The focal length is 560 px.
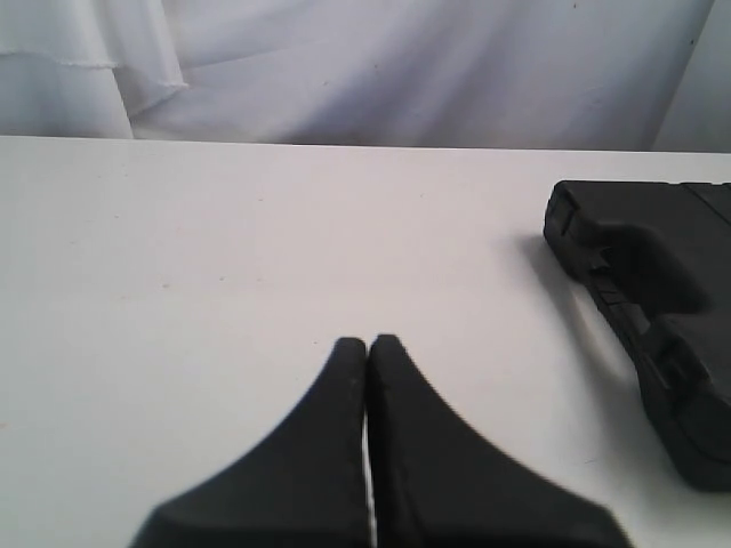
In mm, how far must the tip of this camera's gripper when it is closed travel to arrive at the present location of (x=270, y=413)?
241

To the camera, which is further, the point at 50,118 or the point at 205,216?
the point at 50,118

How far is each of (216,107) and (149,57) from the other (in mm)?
112

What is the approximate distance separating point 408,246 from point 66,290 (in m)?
0.281

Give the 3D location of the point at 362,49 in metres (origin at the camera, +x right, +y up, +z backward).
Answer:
(-0.001, 0.281, -0.797)

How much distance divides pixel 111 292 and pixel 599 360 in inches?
14.34

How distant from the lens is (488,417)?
344mm

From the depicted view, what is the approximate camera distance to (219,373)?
37.0cm

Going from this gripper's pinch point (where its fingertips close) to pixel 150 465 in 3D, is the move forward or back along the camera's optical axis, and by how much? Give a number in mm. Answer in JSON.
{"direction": "forward", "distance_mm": 193}

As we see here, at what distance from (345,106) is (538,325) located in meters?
0.522

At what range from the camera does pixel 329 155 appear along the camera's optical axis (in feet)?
2.209

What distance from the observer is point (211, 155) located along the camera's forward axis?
66.6 cm

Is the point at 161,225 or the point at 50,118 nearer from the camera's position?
the point at 161,225

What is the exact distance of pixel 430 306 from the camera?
43.3 centimetres

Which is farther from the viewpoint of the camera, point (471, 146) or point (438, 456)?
point (471, 146)

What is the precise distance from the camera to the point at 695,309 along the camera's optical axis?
35.1cm

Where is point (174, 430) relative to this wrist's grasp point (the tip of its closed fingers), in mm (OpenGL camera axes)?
(-113, -75, -212)

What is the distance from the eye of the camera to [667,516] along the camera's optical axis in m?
0.294

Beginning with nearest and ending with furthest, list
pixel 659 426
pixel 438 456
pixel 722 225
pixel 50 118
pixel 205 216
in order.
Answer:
pixel 438 456, pixel 659 426, pixel 722 225, pixel 205 216, pixel 50 118

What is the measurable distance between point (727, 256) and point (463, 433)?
386 millimetres

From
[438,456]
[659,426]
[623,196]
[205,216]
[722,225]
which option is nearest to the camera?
[438,456]

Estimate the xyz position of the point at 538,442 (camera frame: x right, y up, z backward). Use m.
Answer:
(0.102, -0.113, -0.330)

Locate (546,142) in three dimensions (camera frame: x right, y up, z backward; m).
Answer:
(0.290, 0.169, -0.895)

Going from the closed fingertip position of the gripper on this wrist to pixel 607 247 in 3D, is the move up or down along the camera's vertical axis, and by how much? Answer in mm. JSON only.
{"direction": "up", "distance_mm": 33}

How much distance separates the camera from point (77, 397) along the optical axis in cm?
35.2

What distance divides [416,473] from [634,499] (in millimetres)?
293

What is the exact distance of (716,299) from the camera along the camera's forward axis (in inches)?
13.58
